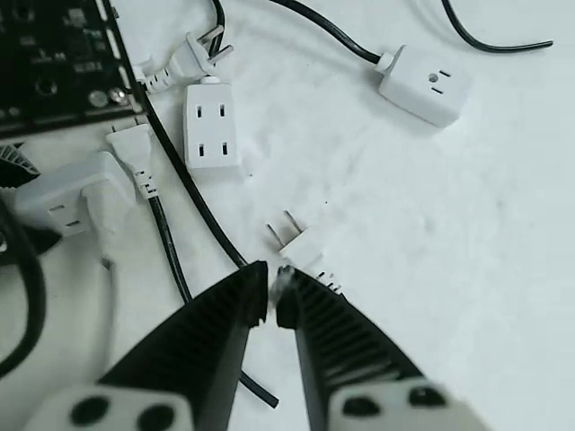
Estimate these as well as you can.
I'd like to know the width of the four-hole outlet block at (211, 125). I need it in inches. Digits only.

1.1

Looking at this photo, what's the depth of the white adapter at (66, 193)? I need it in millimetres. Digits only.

176

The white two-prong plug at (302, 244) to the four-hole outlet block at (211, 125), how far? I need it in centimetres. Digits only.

7.9

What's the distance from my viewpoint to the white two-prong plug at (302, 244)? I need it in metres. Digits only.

0.217

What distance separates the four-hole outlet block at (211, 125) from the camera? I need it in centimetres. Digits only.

21.4

